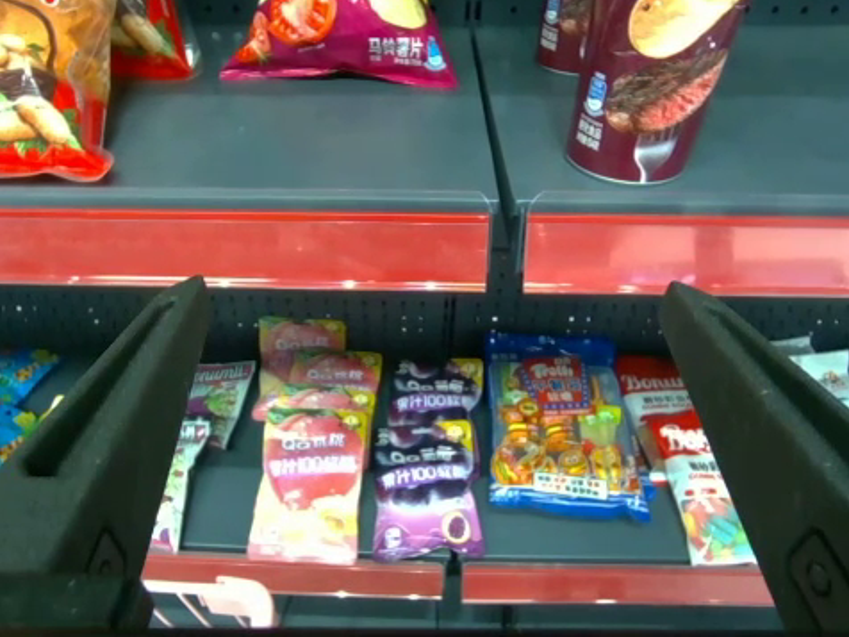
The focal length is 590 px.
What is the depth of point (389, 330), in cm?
75.6
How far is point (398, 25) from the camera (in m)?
0.40
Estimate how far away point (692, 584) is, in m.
0.59
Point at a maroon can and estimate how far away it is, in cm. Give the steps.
Location: (659, 40)
Edges: (583, 68), (710, 94)
Apparent span = sqrt((710 - 583)**2 + (94 - 68)**2) = 130 px
True span ~ 6.3 cm
Distance = focal length * true span / apparent span = 590 * 6.3 / 130 = 28.6 cm
